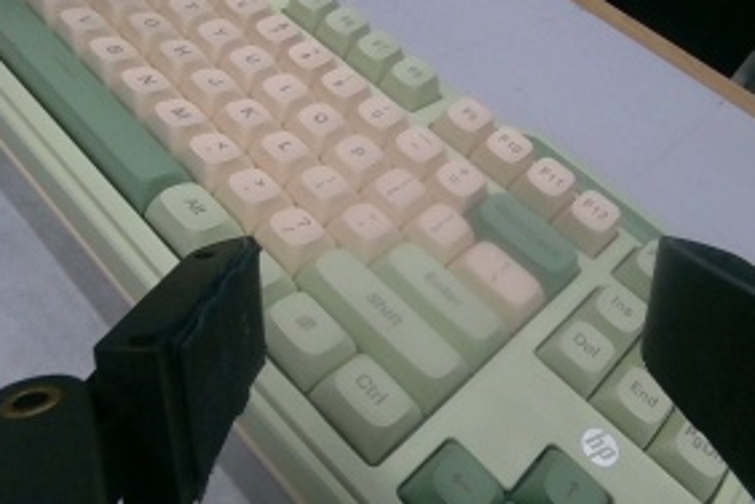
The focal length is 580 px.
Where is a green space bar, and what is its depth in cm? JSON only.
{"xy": [92, 116], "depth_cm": 17.2}
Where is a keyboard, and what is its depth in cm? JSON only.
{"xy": [210, 108], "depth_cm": 19.1}
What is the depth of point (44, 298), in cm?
16.0
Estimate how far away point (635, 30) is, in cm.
47.0
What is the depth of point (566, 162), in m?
0.22
